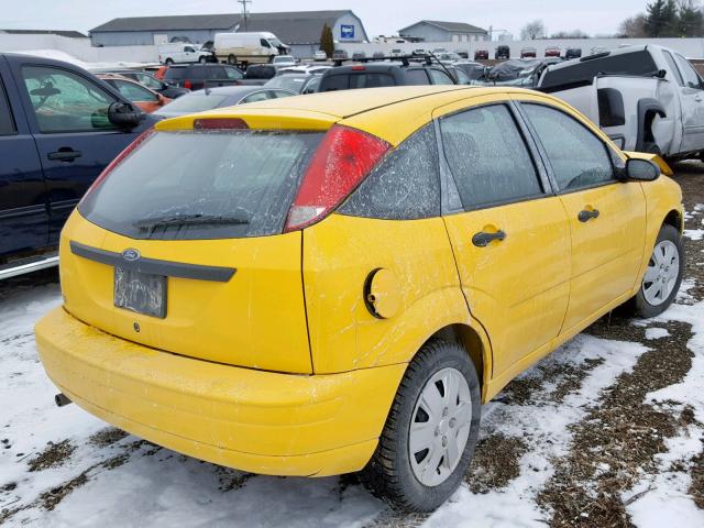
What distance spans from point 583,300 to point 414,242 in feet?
4.92

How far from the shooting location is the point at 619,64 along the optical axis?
10.3 metres

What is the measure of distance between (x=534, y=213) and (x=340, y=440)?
1430 mm

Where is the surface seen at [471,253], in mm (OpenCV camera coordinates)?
(461, -40, 2680)

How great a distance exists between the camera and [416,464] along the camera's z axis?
2.57 meters

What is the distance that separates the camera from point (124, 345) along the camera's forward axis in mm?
2574

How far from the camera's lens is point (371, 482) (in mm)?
2555

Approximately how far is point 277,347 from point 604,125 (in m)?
7.08

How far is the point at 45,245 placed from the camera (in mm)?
5234

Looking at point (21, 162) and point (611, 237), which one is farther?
point (21, 162)

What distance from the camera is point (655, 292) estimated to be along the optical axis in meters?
4.65

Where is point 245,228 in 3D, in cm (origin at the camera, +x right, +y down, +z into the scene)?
(-36, -12, 234)

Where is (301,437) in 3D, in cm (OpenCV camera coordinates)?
(-16, 55, 219)

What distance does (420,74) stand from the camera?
31.6 feet

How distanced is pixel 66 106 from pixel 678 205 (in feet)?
15.1

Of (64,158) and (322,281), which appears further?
(64,158)

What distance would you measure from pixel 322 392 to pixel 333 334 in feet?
0.60

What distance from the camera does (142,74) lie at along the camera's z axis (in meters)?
21.9

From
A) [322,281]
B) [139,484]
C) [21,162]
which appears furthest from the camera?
[21,162]

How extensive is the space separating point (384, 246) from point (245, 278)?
0.48 meters

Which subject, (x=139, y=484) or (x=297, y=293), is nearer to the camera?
(x=297, y=293)

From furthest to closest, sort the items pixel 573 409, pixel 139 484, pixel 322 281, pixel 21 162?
pixel 21 162, pixel 573 409, pixel 139 484, pixel 322 281

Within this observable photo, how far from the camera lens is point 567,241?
3271 mm
